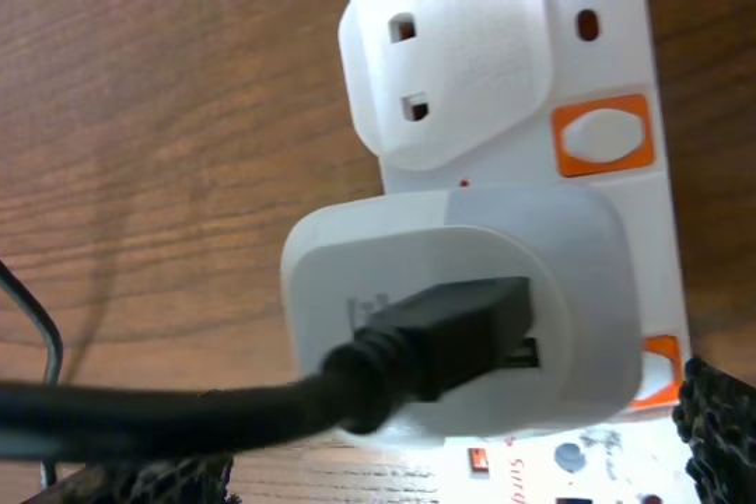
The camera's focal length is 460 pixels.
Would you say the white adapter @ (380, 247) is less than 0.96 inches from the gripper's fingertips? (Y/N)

N

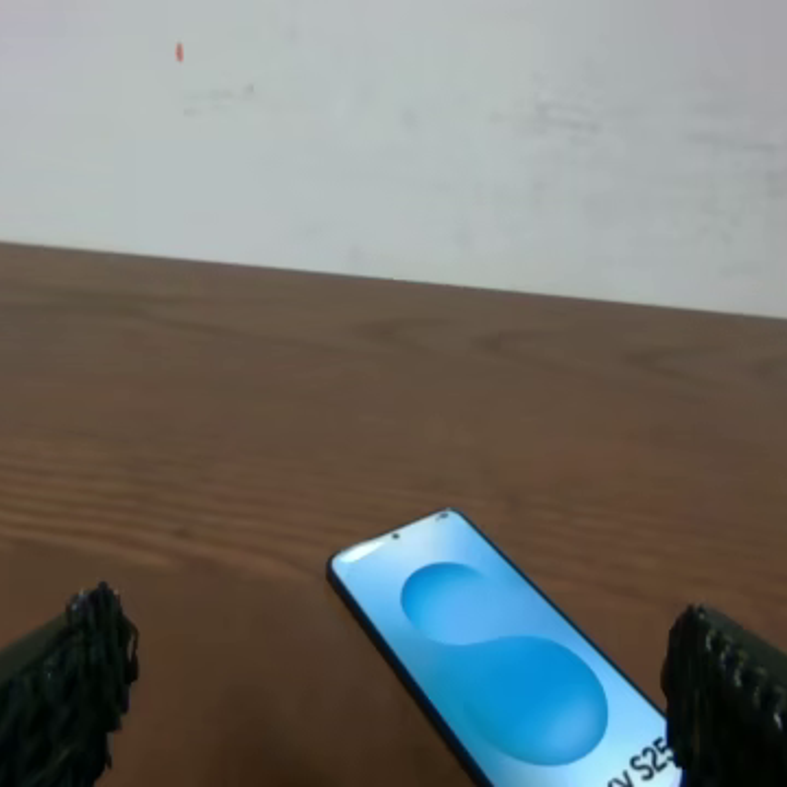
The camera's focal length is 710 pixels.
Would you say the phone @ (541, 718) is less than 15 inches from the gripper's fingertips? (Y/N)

Y

